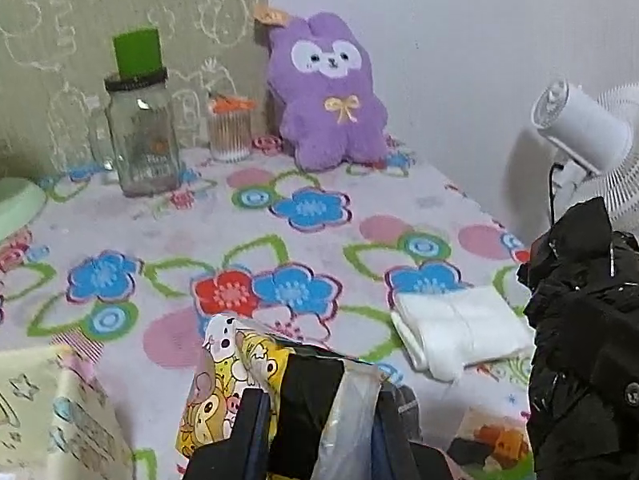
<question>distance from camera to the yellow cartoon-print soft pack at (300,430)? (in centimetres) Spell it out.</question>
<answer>eleven centimetres</answer>
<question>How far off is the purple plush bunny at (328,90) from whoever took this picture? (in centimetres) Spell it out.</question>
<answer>fifty-six centimetres</answer>
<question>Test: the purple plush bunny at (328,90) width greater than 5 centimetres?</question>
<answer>yes</answer>
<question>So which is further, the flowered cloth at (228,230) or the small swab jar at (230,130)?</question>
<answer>the small swab jar</answer>
